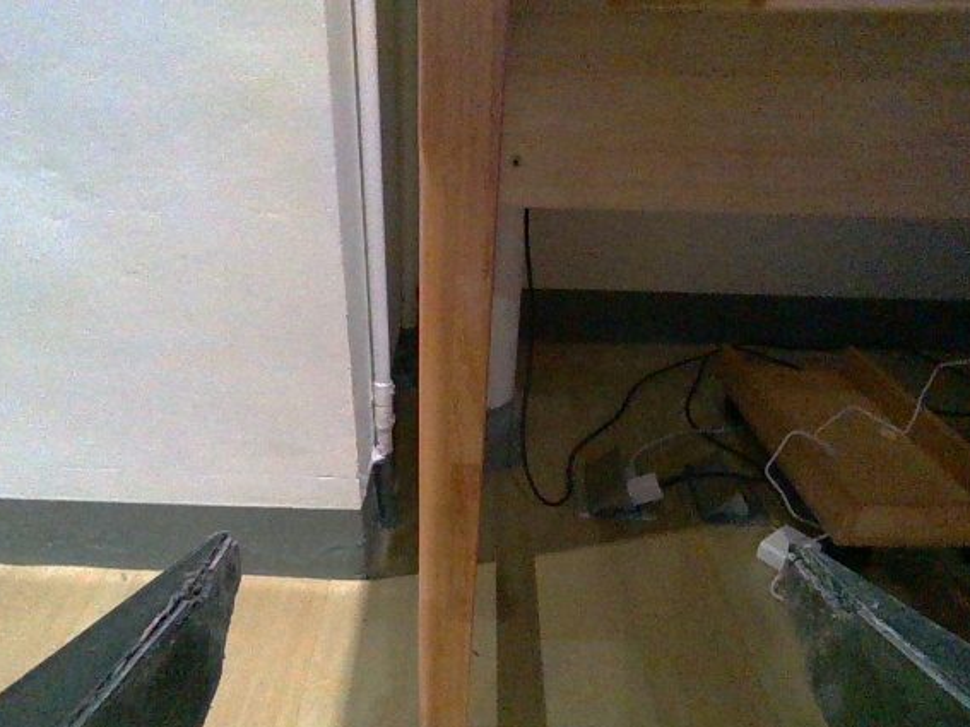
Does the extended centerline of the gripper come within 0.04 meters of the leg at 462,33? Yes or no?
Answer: No.
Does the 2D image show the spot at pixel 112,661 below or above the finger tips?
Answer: In the 2D image, the spot at pixel 112,661 is below the finger tips.
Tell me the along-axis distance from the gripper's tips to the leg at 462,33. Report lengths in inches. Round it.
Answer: 10 inches ahead.
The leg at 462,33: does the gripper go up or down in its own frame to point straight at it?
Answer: It's up.
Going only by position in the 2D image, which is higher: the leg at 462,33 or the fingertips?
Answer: The leg at 462,33 is higher in the 2D image.
